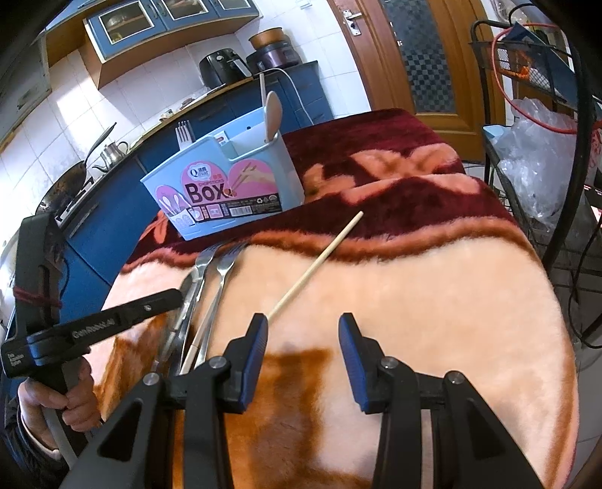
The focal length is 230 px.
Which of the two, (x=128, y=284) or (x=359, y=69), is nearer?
(x=128, y=284)

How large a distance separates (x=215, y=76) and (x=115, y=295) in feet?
3.990

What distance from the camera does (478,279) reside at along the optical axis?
114 mm

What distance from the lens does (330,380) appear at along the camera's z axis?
115 mm

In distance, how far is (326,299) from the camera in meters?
0.153

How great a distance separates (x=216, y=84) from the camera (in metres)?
0.927

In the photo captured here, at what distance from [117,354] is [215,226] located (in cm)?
21.5

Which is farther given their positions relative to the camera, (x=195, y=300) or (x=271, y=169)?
(x=271, y=169)

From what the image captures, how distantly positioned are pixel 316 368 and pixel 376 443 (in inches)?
2.24

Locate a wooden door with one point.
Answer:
(425, 56)

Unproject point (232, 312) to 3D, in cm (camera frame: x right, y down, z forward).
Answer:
(-5.6, 4.1, 17.7)

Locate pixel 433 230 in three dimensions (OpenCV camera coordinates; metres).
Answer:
(0.100, -0.024, 0.154)

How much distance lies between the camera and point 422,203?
175 millimetres

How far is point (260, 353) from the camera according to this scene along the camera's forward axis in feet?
0.328

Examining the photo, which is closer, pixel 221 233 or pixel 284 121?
pixel 221 233

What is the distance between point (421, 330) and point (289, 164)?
218mm

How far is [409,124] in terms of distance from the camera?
0.984 ft

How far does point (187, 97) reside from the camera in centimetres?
103.0
